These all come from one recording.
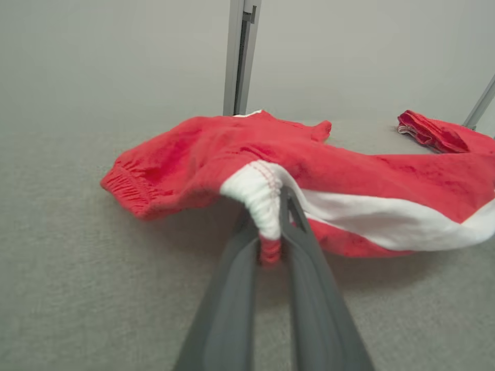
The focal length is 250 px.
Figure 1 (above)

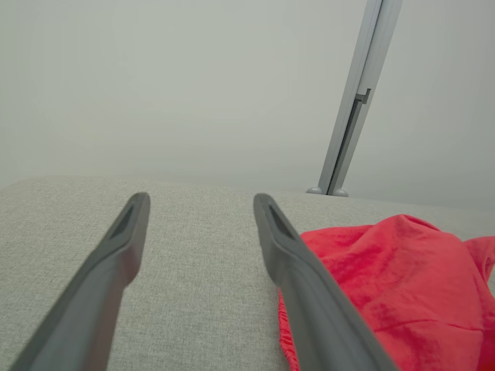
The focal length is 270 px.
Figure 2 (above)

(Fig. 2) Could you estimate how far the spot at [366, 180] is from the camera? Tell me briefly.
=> Roughly 0.793 metres.
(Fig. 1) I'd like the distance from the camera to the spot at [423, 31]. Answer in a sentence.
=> The spot at [423, 31] sits about 0.683 metres away.
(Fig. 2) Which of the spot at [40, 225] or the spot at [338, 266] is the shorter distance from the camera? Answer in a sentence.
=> Pretty sure it's the spot at [338, 266].
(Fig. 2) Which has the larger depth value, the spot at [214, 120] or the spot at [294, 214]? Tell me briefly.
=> Probably the spot at [214, 120].
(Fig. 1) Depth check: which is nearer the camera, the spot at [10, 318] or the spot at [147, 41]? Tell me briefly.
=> The spot at [10, 318], it seems.
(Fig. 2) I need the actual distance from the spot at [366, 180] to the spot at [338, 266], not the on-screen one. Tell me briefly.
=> Just about 0.593 metres.
